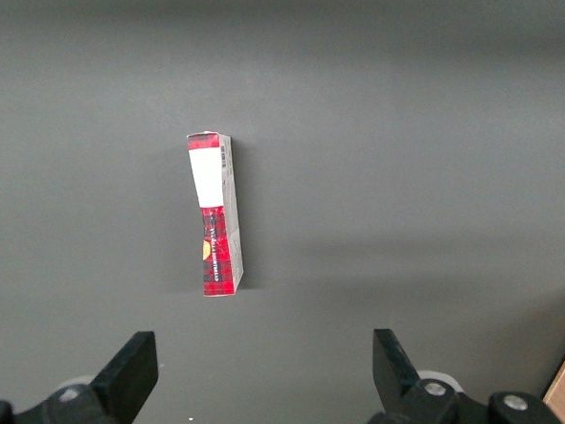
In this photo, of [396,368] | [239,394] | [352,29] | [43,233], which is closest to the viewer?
[396,368]

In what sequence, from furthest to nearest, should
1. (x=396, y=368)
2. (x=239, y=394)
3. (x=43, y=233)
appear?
1. (x=239, y=394)
2. (x=43, y=233)
3. (x=396, y=368)

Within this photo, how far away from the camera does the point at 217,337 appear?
0.57 metres

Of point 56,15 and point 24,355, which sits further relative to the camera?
point 24,355

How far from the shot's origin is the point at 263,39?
0.49 m

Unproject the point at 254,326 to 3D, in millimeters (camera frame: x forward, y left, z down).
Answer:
(570, 43, 177)

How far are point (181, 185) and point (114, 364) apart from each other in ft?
1.42

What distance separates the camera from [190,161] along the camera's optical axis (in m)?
0.54

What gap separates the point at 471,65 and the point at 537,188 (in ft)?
0.65

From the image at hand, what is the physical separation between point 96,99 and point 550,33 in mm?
617

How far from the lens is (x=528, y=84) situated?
19.64 inches

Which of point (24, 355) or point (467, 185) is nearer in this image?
point (467, 185)

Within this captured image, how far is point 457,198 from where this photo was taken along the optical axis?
527 mm

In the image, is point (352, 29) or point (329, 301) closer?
point (352, 29)

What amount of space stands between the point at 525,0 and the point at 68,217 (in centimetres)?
69.2

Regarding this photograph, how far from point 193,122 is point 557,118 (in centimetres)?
50.5

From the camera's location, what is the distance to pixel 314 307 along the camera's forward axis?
1.850 ft

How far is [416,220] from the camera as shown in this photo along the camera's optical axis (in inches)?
21.05

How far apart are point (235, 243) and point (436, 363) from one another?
381mm

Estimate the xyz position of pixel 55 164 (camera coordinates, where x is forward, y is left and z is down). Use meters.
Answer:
(0.528, 0.321, -0.068)

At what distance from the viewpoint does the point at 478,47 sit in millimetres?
490

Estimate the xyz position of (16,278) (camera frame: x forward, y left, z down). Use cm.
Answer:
(56.0, 39.8, 9.9)

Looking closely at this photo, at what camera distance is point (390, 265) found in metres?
0.55
